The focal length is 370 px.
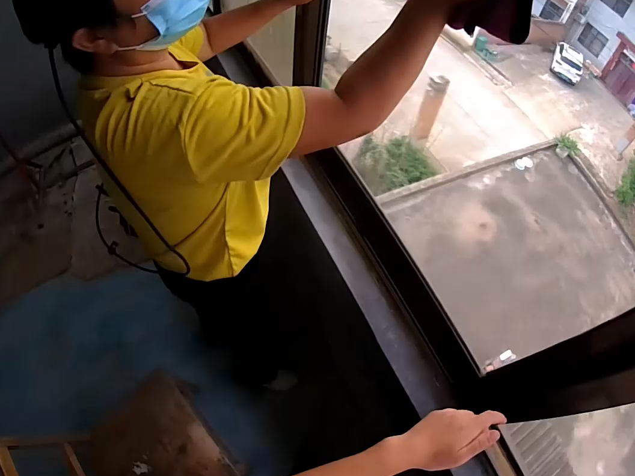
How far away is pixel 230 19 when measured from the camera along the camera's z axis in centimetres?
67.6

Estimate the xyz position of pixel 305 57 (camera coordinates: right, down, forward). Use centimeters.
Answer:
(-3.4, -43.6, 82.1)

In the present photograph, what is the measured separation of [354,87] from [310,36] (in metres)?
0.448

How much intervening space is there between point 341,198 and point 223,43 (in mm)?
474

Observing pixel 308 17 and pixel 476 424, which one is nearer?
pixel 476 424

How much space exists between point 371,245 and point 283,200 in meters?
0.367

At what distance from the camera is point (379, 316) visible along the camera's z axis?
2.650 ft

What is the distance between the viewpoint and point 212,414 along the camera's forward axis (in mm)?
1355

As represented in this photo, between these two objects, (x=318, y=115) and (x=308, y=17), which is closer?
(x=318, y=115)

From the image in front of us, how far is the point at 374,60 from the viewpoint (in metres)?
0.413

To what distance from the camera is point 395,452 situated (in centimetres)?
37.8

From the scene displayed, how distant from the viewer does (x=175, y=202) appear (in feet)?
1.612

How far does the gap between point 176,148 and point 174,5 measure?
0.557 ft

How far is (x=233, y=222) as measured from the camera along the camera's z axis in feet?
2.101

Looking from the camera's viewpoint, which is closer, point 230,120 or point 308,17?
point 230,120

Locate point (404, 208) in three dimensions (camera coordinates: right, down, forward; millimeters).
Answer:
(1465, -506, 6165)

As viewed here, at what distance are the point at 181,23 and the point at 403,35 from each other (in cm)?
26.3

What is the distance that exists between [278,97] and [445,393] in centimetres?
66.7

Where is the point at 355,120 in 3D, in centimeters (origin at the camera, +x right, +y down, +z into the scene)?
(4.5, -14.4, 43.6)

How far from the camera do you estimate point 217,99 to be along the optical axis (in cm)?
39.1

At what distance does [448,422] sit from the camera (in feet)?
1.292
